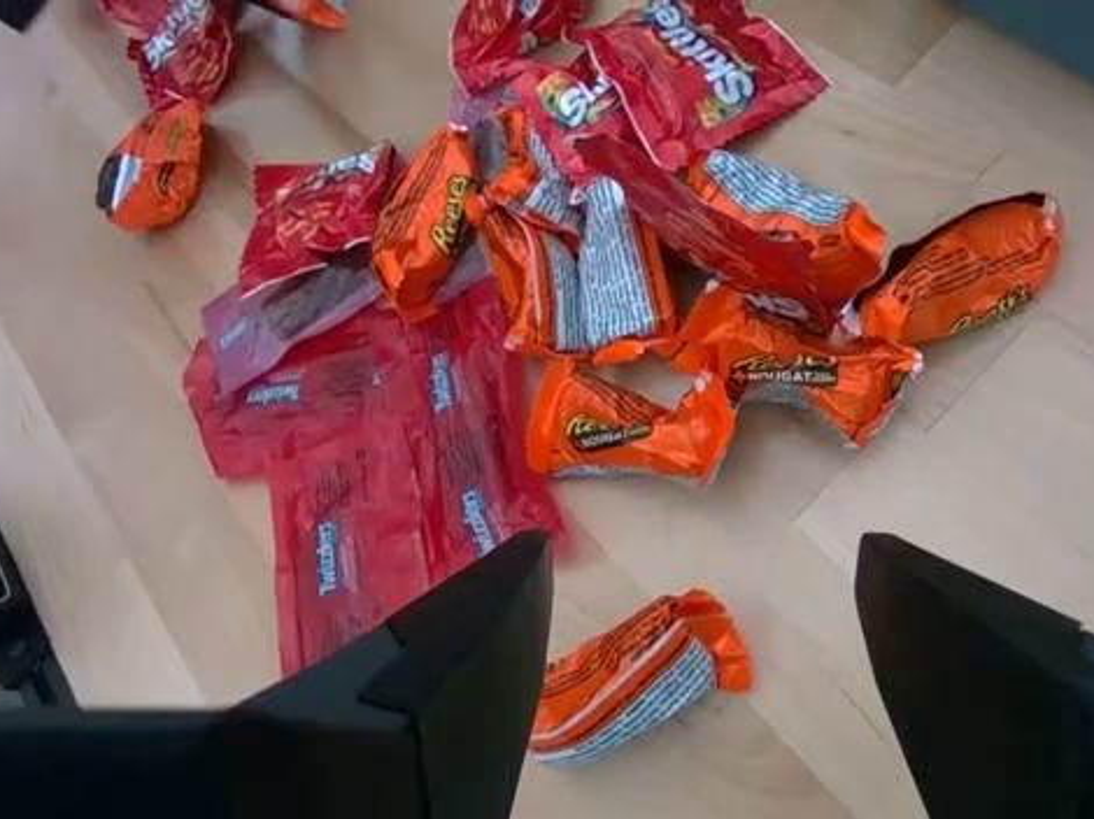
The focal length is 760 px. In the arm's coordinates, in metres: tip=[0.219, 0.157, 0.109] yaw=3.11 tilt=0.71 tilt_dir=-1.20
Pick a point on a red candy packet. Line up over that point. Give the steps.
Red candy packet: pixel (708, 70)
Where the gripper would land: (805, 595)
Error right in the picture ≈ -0.023 m
Error up in the picture ≈ 0.185 m
Picture right, in the arm's axes = (cos(yaw), sin(yaw)) = (cos(3.11), sin(3.11)) = (-1.000, 0.032)
Picture up, in the arm's axes = (-sin(yaw), cos(yaw)) = (-0.032, -1.000)
Move = error right * picture right + error up * picture up = -0.023 * (-1.000, 0.032) + 0.185 * (-0.032, -1.000) = (0.017, -0.186) m
Target = tip + move = (0.219, 0.157) + (0.017, -0.186) = (0.236, -0.029) m
Distance to move = sqrt(0.017^2 + (-0.186)^2) = 0.187 m
Lined up already (within 0.02 m)? 0.187 >= 0.02, so no
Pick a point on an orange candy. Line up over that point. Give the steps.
Orange candy: pixel (150, 173)
Where the gripper would land: (805, 595)
Error right in the picture ≈ -0.276 m
Error up in the picture ≈ 0.187 m
Picture right, in the arm's axes = (cos(yaw), sin(yaw)) = (cos(3.11), sin(3.11)) = (-1.000, 0.032)
Picture up, in the arm's axes = (-sin(yaw), cos(yaw)) = (-0.032, -1.000)
Move = error right * picture right + error up * picture up = -0.276 * (-1.000, 0.032) + 0.187 * (-0.032, -1.000) = (0.270, -0.196) m
Target = tip + move = (0.219, 0.157) + (0.270, -0.196) = (0.489, -0.039) m
Distance to move = sqrt(0.270^2 + (-0.196)^2) = 0.334 m
Lined up already (within 0.02 m)? 0.334 >= 0.02, so no
